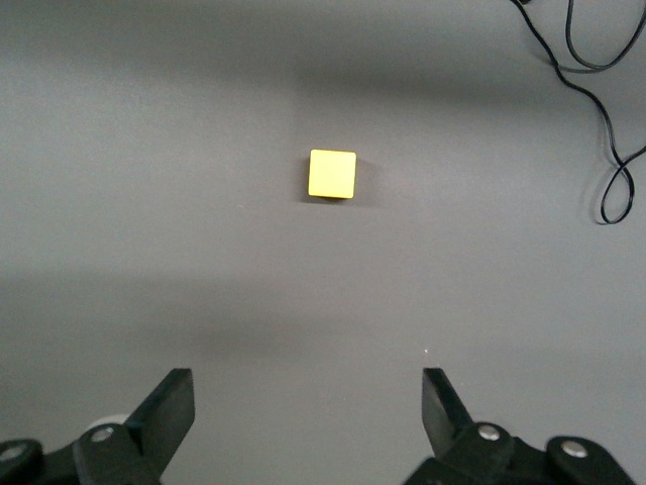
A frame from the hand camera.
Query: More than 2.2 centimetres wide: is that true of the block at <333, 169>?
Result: Yes.
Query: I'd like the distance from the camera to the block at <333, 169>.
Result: About 43.0 centimetres.
